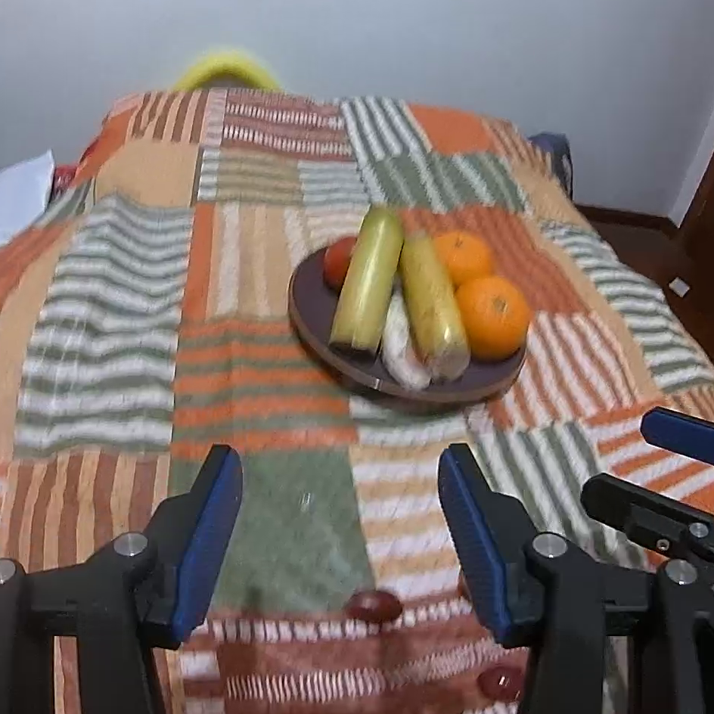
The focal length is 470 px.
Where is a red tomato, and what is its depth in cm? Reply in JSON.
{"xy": [339, 253], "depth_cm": 36.0}
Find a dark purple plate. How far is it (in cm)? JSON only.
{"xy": [313, 305], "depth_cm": 35.3}
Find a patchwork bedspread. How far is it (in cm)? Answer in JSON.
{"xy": [69, 377], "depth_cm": 28.4}
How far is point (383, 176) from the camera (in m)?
0.558
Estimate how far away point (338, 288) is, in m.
0.372
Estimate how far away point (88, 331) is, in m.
0.307
